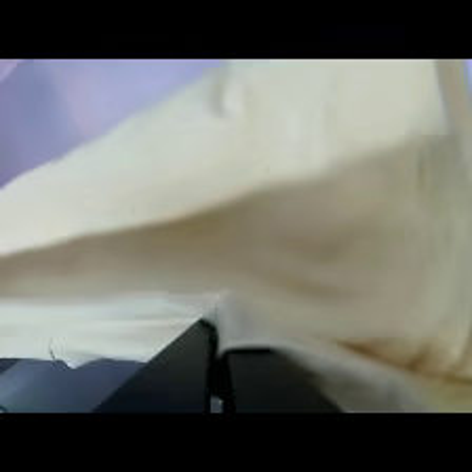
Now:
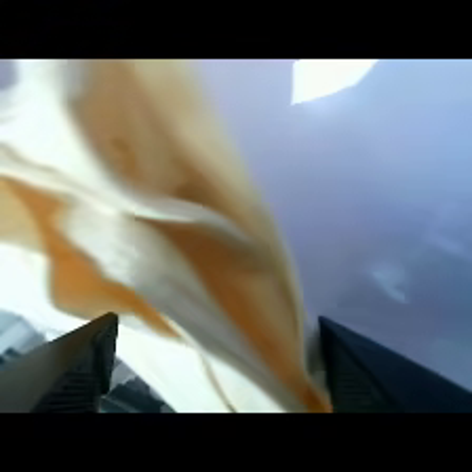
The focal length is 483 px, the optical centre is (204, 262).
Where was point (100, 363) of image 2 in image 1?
on the gripper
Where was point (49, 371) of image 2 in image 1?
on the gripper
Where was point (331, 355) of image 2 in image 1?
on the gripper
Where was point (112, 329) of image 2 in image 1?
on the gripper
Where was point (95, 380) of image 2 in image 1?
on the gripper
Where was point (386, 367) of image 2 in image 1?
on the gripper
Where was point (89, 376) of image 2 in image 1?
on the gripper
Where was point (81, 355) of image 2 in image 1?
on the gripper
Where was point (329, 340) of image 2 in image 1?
on the gripper
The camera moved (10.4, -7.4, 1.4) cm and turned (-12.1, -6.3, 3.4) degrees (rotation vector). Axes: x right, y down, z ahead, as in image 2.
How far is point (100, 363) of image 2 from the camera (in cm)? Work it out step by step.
In image 1: it moves with the camera, so can't triangulate
Estimated depth: about 14.9 cm
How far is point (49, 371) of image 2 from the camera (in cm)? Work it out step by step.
In image 1: it moves with the camera, so can't triangulate
Estimated depth: about 11.8 cm
